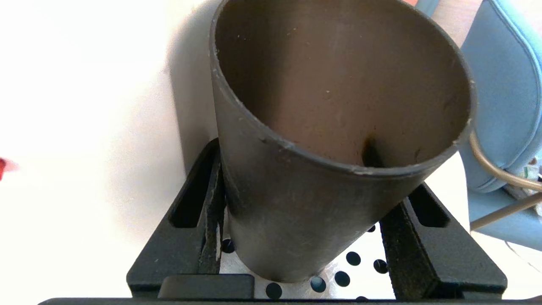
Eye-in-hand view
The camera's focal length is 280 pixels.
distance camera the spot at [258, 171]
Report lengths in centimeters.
roughly 6.4 centimeters
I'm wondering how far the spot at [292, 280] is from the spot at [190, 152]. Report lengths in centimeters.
roughly 7.9 centimeters
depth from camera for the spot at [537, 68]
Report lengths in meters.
roughly 0.489 meters
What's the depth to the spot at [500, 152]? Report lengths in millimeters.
roughly 560 millimeters
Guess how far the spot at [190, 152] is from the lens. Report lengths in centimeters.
roughly 9.8 centimeters
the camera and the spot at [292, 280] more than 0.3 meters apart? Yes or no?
no
